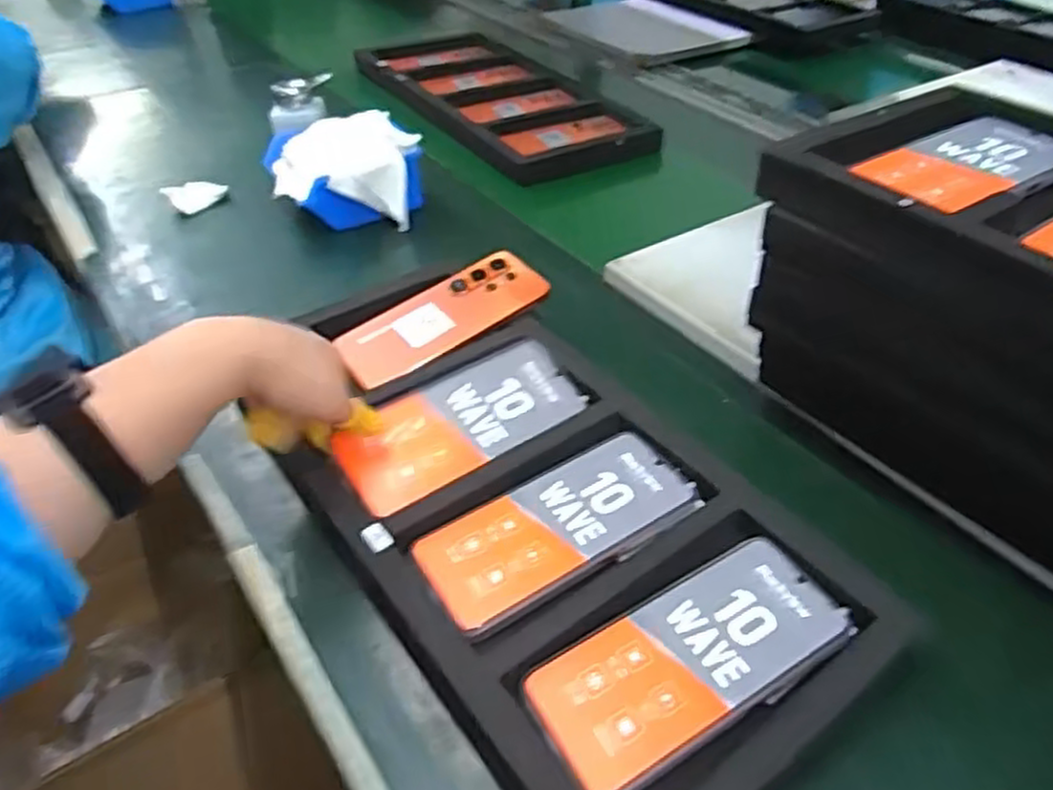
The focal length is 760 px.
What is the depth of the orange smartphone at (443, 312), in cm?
62.2
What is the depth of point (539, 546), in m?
0.46
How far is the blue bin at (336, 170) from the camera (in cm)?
79.2
